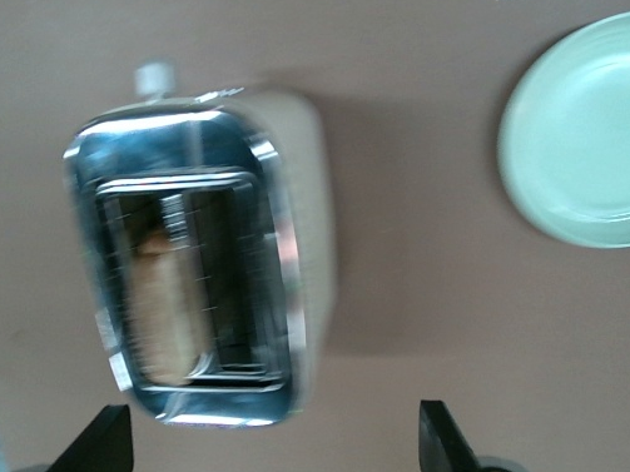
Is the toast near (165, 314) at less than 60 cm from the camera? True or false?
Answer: true
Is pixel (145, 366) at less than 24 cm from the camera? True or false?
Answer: false
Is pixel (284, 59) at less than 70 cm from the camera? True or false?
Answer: true
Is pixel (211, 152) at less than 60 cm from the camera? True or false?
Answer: true
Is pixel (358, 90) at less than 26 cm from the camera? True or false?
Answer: false
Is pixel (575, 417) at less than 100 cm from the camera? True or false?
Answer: true
